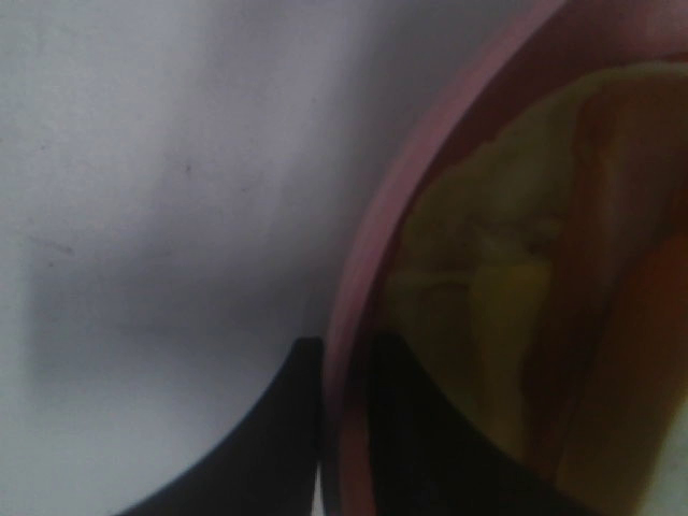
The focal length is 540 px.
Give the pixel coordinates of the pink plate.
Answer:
(355, 269)

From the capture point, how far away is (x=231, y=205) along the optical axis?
116 mm

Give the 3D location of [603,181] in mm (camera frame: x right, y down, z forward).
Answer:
(52, -11, 108)

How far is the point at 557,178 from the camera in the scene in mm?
113

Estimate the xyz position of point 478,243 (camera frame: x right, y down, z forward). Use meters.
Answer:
(0.029, 0.001, 0.117)

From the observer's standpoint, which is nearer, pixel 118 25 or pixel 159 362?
pixel 118 25

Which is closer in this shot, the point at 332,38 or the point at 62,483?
the point at 332,38

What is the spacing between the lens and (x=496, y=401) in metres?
0.12

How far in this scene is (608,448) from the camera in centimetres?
10.5

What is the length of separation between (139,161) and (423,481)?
3.18 inches

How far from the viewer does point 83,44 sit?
10.1 centimetres

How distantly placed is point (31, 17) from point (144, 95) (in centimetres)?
2.3

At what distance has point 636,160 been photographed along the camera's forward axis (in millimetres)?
106

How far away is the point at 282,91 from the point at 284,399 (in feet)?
0.20

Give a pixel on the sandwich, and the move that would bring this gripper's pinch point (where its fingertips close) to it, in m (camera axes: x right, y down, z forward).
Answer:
[496,269], offset (0.033, -0.024, -0.003)

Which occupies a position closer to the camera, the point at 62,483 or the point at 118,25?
the point at 118,25

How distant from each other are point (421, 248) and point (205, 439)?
7.1 centimetres

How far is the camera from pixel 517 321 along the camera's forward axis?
0.384 ft

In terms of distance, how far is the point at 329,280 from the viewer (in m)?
0.12
